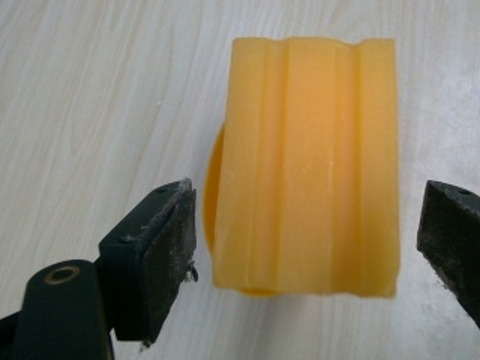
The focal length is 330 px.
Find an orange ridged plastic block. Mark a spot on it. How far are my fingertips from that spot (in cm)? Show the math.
Where the fingertips would meet: at (306, 201), depth ≈ 11.4 cm
Orange ridged plastic block: at (306, 161), depth ≈ 12.8 cm
Ahead = object depth - fingertip depth = 12.8 - 11.4 = 1.4 cm
Right of the fingertips ≈ 0.1 cm
Down from the fingertips ≈ -1.5 cm
Distance = √(ahead² + right² + down²) = √(1.4² + 0.1² + (-1.5)²) = 2.1 cm
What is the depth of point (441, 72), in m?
0.223
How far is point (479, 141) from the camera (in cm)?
21.2
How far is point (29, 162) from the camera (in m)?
0.233
